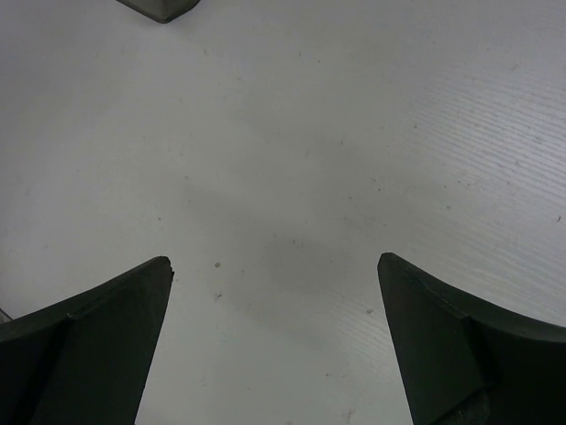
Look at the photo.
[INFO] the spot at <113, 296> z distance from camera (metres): 0.100
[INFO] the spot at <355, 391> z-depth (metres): 0.268
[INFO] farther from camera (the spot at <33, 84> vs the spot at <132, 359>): spot at <33, 84>
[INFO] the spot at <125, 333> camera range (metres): 0.107
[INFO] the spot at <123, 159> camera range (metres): 0.336
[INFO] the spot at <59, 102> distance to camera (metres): 0.362
